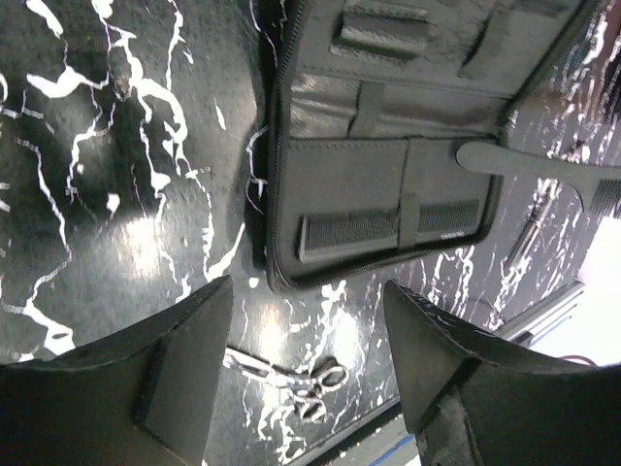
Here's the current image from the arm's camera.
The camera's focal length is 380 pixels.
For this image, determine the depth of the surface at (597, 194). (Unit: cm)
Somewhere near 23.9 cm.
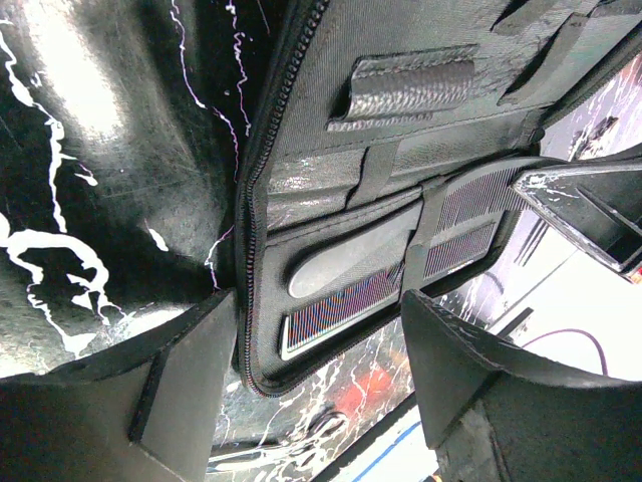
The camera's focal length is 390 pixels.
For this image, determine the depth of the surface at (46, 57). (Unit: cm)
Somewhere near 7.9 cm.
